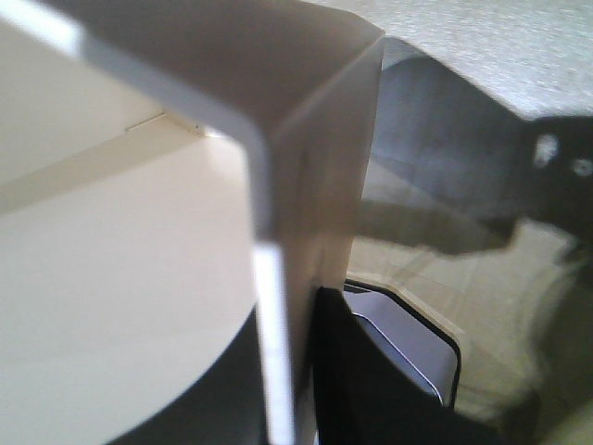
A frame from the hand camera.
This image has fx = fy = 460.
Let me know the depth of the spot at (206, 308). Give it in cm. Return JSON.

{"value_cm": 27.3}

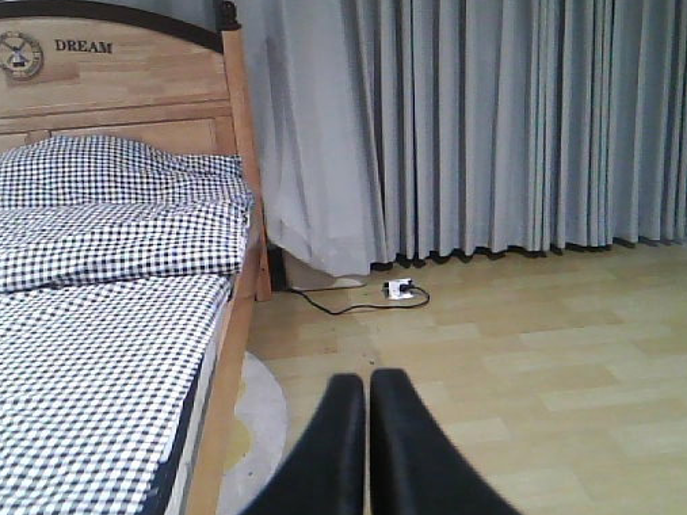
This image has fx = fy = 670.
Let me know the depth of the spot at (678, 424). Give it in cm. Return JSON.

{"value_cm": 172.0}

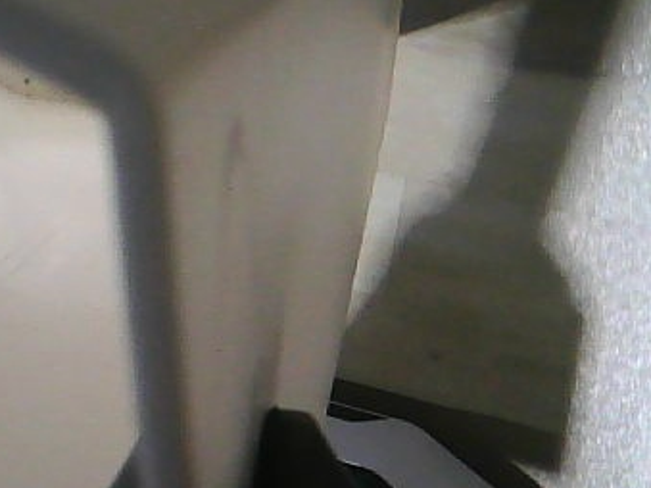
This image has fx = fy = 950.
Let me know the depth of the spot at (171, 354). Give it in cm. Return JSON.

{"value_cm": 9.8}

